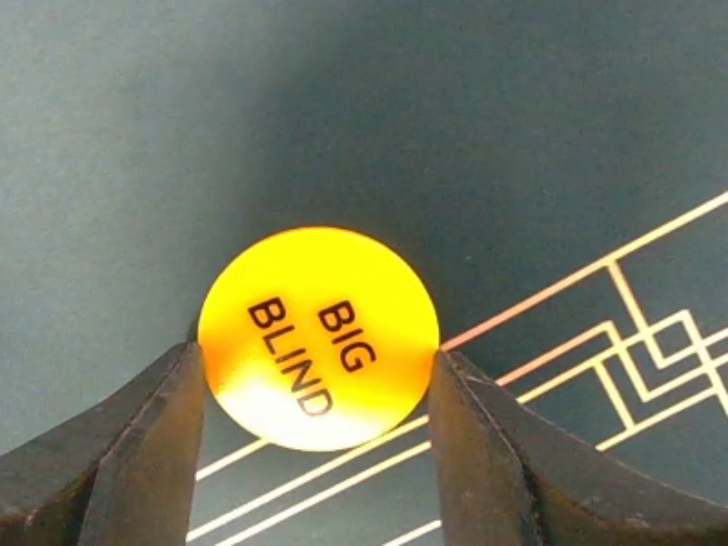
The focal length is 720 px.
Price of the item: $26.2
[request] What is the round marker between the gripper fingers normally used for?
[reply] Marking a player's forced bet in poker
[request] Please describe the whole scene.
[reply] A bright yellow-orange disc with the words BIG BLIND sits between two dark gripper fingers. Beneath it is a dark green-grey surface decorated with pale gold lines that form a geometric pattern on the right.
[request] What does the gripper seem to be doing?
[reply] Picking up or placing a round disc
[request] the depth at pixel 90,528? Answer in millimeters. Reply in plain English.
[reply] That's 72 millimetres.
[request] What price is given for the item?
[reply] $26.2
